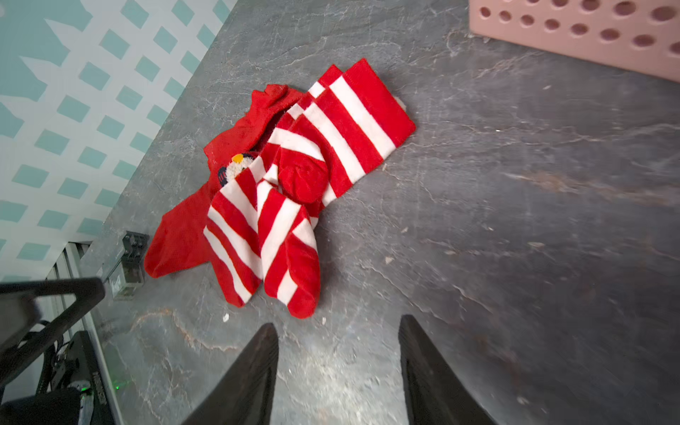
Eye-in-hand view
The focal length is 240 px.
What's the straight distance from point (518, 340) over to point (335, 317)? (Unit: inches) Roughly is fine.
5 inches
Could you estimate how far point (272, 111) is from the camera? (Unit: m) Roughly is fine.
0.25 meters
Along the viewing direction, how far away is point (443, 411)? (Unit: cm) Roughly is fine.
6 centimeters
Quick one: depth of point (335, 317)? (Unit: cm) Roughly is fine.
18 centimeters
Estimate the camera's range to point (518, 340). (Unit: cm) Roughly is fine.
14 centimeters
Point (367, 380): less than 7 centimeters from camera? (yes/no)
no
